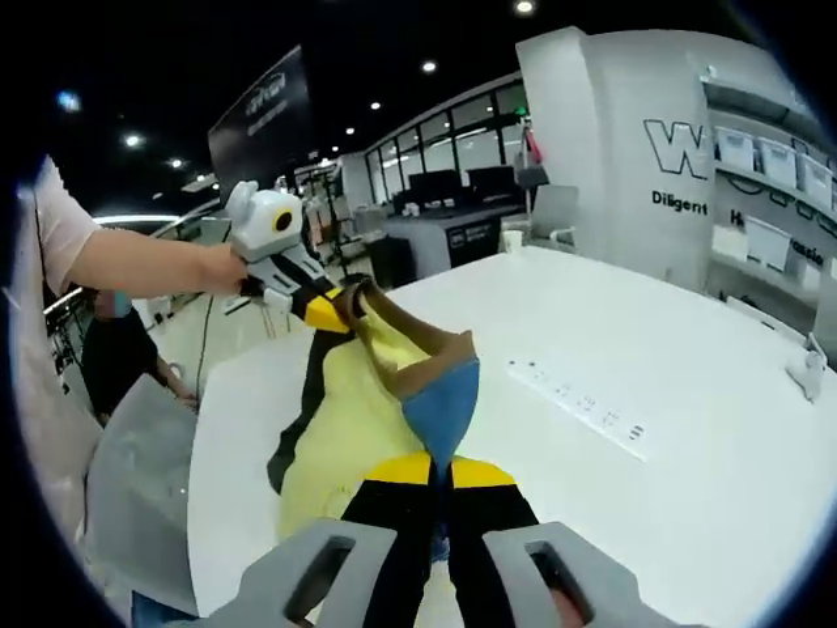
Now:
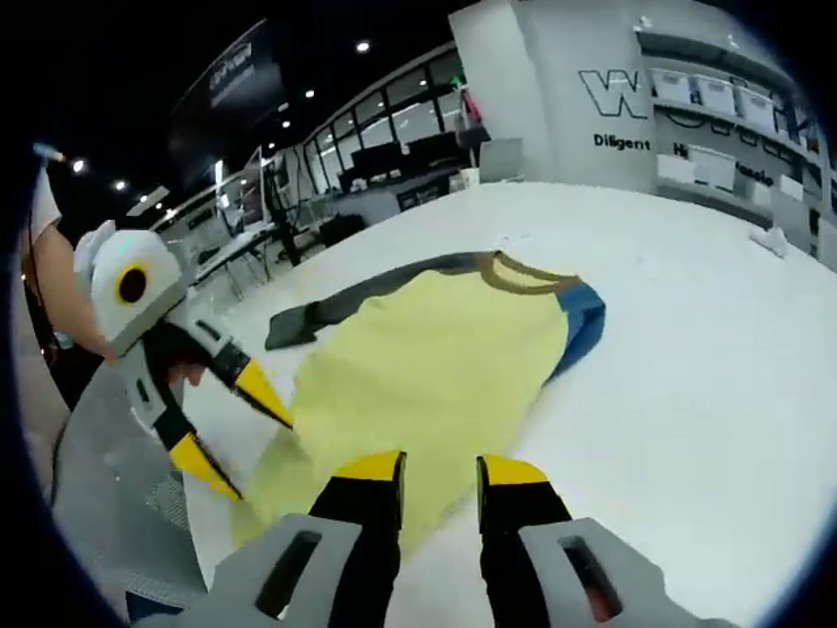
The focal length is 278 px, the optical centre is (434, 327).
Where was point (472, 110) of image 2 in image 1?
[533, 149]
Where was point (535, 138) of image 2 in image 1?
[593, 188]
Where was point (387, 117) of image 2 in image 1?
[451, 138]
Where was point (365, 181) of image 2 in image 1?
[418, 206]
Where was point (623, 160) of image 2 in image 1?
[678, 223]
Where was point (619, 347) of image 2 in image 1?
hidden
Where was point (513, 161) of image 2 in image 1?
[567, 211]
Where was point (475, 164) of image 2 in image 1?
[529, 207]
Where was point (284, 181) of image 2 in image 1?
[339, 191]
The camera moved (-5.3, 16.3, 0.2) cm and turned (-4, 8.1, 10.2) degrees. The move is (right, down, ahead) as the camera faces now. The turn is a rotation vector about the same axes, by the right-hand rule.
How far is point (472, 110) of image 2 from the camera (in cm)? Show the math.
Same point in image 1: (533, 149)
Lens distortion: too large to triangulate
Depth ≈ 198.0 cm
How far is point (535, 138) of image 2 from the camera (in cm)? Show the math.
Same point in image 1: (593, 188)
Lens distortion: too large to triangulate
Depth ≈ 186.4 cm
